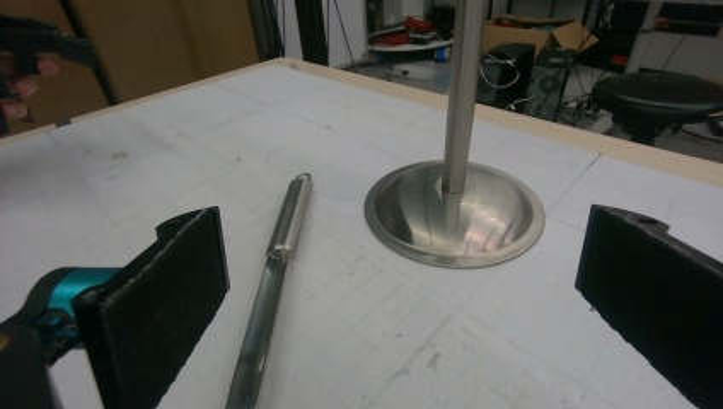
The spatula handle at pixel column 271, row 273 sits 24.7 centimeters from the camera.
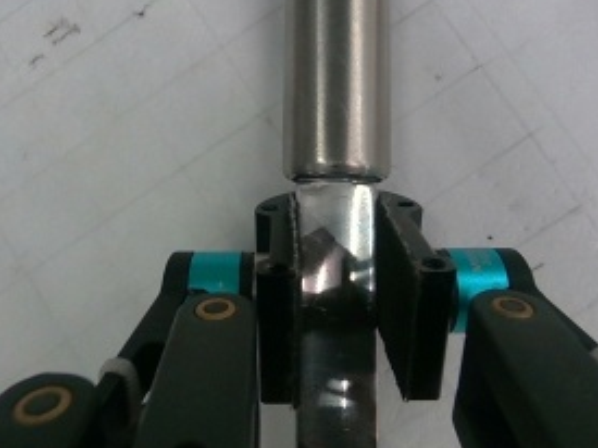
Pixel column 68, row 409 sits 5.1 centimeters from the camera.
